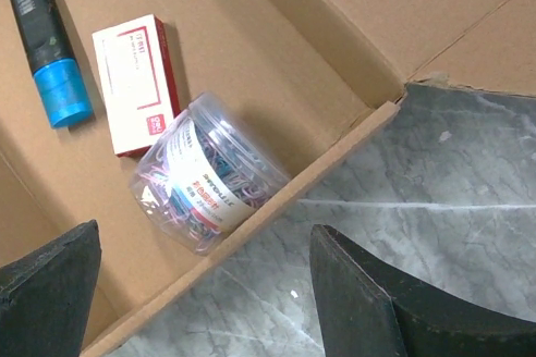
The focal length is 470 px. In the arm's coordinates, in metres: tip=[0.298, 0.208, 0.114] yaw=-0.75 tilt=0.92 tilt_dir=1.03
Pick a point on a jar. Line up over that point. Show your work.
Jar: pixel (210, 174)
Going straight down, the gripper lands at: (237, 226)
Offset right in the picture ≈ -0.013 m
Offset up in the picture ≈ 0.021 m
Picture right, in the arm's axes = (cos(yaw), sin(yaw)) = (cos(-0.75), sin(-0.75)) = (0.732, -0.682)
Picture up, in the arm's axes = (-sin(yaw), cos(yaw)) = (0.682, 0.732)
Move = offset right × picture right + offset up × picture up = -0.013 × (0.732, -0.682) + 0.021 × (0.682, 0.732) = (0.005, 0.024) m
Goal = tip + move = (0.298, 0.208) + (0.005, 0.024) = (0.303, 0.232) m
Length of the move = √(0.005² + 0.024²) = 0.025 m
Already lined up (within 0.02 m)? 0.025 ≥ 0.02, so no
